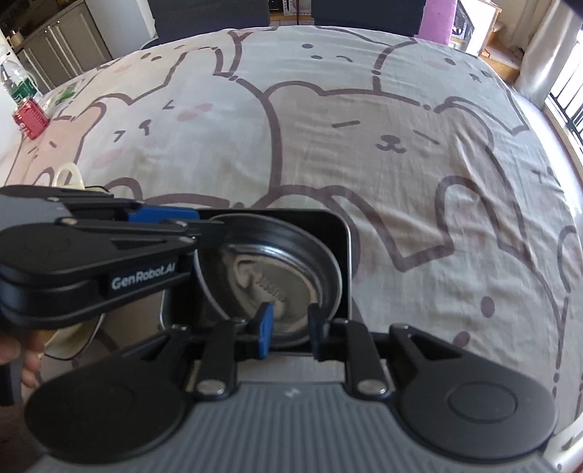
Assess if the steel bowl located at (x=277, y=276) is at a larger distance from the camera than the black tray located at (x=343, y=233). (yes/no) No.
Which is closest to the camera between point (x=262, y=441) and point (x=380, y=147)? The nearer one is point (x=262, y=441).
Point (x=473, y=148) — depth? It's roughly 284 millimetres from the lens.
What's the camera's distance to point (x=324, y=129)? It's 298 millimetres away.
